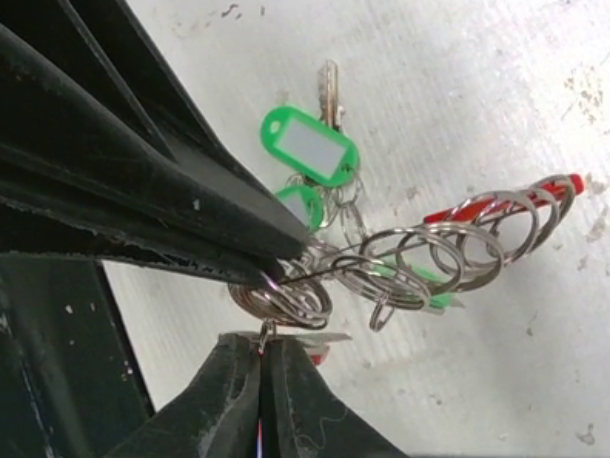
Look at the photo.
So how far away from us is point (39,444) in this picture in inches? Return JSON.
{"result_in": 13.3}
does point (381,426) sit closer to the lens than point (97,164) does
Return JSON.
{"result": false}
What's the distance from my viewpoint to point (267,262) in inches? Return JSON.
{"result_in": 5.7}
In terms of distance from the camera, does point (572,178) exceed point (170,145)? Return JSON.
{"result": true}
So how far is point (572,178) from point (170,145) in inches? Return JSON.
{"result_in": 7.0}
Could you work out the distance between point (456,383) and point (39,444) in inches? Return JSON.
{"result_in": 8.5}
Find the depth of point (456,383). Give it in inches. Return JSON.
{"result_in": 10.7}
